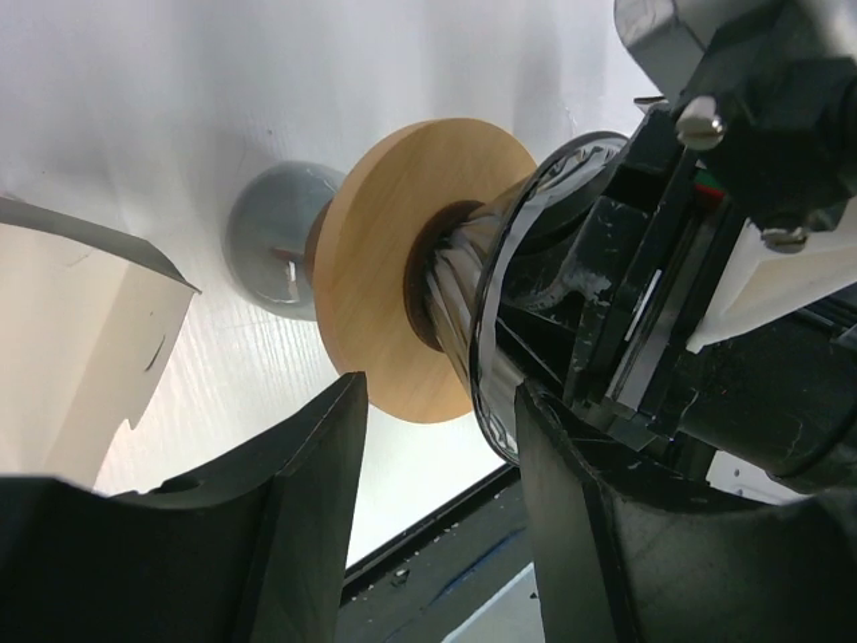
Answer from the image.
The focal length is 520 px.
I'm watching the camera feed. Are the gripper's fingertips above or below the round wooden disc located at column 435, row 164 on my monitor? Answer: below
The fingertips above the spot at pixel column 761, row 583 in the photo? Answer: yes
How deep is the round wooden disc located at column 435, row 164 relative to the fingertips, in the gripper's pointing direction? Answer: 0.08 m
